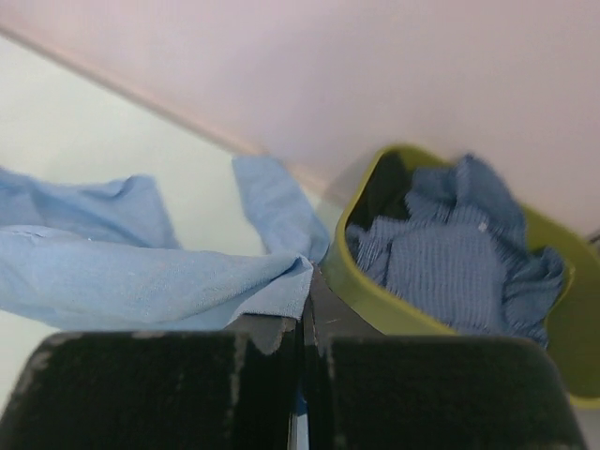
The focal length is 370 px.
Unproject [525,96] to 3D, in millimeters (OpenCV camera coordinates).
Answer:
(279, -166, 457)

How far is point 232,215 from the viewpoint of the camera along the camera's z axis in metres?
0.62

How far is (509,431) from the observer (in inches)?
1.16

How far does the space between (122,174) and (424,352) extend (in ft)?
2.16

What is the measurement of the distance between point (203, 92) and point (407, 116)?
1.194 feet

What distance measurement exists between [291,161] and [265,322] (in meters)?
0.63

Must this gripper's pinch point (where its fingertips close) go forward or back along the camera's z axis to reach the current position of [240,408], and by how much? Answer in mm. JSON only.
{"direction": "back", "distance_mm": 113}

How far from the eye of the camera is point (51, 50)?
721mm

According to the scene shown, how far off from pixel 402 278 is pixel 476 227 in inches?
6.09

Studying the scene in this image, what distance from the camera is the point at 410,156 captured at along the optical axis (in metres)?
0.56

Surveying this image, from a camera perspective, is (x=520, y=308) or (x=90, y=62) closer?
(x=520, y=308)

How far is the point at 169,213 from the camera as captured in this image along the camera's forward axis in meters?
0.59

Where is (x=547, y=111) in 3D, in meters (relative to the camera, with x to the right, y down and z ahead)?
(0.308, -0.147, 0.459)

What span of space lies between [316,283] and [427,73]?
0.46 m

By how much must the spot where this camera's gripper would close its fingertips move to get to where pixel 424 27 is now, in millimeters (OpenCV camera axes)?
(149, -263, 298)

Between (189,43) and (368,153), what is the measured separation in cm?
34.6

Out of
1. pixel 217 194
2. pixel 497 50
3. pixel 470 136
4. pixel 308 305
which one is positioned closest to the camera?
pixel 308 305

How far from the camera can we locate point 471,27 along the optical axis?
42.8cm

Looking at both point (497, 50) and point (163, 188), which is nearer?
point (497, 50)

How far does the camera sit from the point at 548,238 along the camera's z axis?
55.9 centimetres

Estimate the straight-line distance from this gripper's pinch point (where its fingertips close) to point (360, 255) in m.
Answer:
0.34

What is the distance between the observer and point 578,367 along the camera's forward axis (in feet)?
1.54

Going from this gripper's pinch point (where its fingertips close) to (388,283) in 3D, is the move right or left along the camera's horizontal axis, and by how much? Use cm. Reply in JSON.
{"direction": "right", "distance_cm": 11.0}

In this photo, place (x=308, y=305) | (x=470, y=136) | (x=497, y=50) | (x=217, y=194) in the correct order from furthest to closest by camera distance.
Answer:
(x=217, y=194), (x=470, y=136), (x=497, y=50), (x=308, y=305)

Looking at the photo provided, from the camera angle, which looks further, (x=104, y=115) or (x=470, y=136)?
(x=104, y=115)

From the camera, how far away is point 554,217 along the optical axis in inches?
22.18

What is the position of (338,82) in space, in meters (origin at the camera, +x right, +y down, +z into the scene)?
(0.052, -0.216, 0.544)
